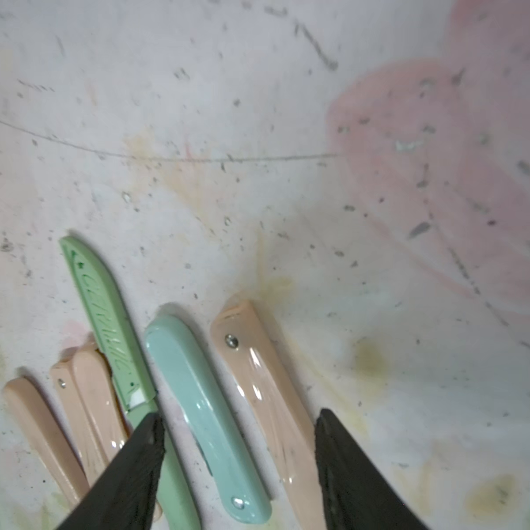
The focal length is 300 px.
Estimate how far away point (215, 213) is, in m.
0.116
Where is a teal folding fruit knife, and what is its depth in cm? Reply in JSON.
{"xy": [173, 348], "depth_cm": 12.7}
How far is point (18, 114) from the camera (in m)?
0.140
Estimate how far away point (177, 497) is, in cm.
14.9
